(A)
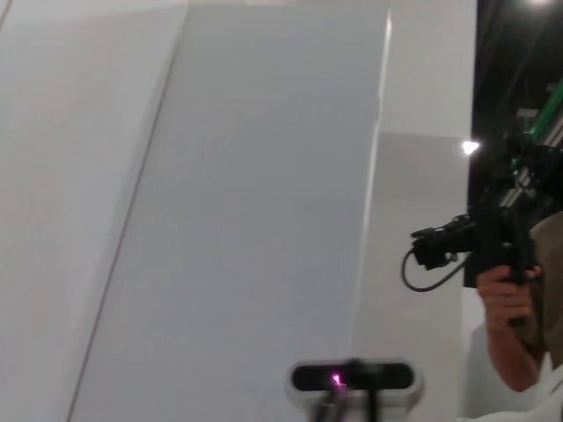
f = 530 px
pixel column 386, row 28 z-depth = 37 inches
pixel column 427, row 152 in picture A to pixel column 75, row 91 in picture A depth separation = 45 inches
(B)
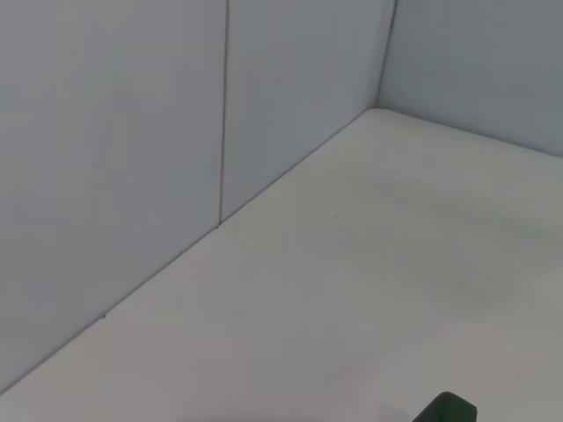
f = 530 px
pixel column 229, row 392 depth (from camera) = 13 inches
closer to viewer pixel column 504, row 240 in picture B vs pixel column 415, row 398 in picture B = Pixel column 415, row 398 in picture B
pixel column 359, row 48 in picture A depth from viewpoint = 37 inches
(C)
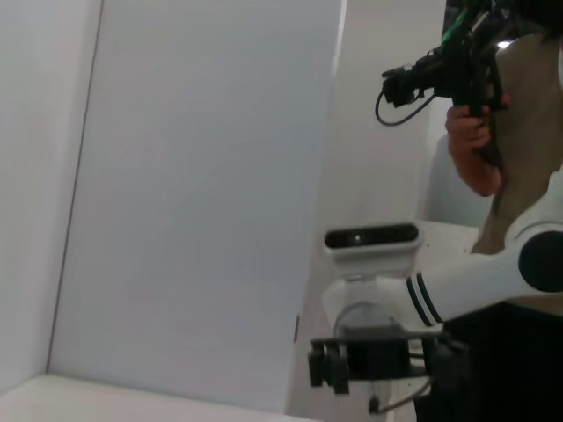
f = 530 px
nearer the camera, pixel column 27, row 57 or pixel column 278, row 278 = Pixel column 27, row 57
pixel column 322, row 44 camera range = 34 inches
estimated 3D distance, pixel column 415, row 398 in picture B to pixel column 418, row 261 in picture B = 6 inches
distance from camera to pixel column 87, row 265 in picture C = 35 inches
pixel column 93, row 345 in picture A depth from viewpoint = 34 inches
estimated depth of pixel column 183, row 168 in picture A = 36 inches
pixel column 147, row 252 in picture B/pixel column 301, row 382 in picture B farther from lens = Pixel column 147, row 252 in picture B
